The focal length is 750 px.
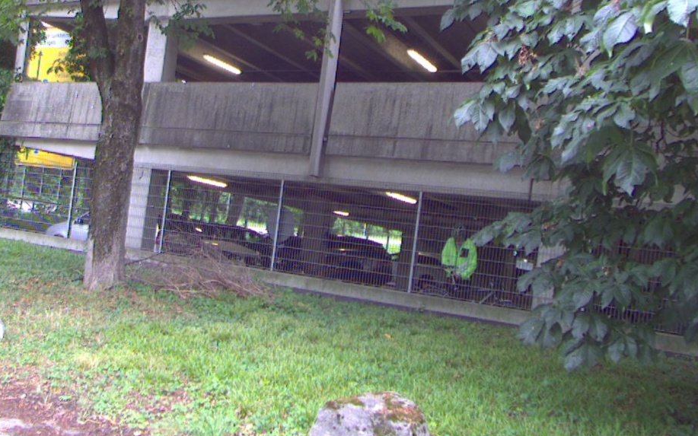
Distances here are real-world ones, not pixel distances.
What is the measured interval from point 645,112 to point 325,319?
17.9ft

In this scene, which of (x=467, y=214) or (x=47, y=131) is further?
(x=467, y=214)

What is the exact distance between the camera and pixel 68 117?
50.0 feet

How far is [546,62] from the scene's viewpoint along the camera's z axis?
4.40 meters

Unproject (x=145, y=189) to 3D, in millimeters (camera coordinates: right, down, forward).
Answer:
(-3998, -550, 14347)

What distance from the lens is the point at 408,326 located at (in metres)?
9.05

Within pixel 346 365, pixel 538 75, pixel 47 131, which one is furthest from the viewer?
pixel 47 131

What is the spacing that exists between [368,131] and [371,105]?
41cm

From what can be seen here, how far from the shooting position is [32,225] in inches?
672

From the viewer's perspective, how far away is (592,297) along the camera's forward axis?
495cm

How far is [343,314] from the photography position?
9.34 metres

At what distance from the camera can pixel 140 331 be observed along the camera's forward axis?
6803 millimetres

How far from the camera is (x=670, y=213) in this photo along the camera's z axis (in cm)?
502

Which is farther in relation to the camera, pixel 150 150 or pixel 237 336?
pixel 150 150

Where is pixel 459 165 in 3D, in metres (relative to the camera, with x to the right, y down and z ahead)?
(1.65, -0.77, 11.77)

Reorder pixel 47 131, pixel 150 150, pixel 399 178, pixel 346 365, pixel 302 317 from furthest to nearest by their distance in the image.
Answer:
pixel 47 131 > pixel 150 150 > pixel 399 178 > pixel 302 317 > pixel 346 365

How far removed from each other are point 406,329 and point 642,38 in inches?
237

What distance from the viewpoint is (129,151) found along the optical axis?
28.5ft

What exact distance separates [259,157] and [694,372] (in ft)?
24.8

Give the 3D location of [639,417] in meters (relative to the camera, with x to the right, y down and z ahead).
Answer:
(2.13, 1.42, 5.81)

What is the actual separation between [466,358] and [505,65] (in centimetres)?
354

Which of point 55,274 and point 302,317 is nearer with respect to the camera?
point 302,317

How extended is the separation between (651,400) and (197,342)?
12.4 ft
